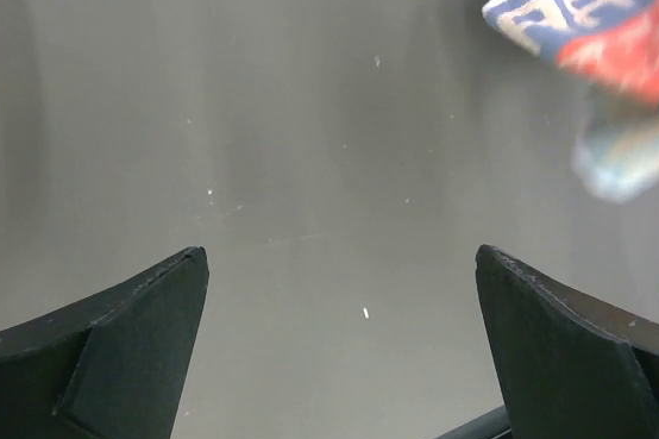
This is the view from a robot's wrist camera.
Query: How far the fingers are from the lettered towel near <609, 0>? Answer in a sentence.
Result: Measured at the fingertips, my distance to the lettered towel near <609, 0> is 270 millimetres.
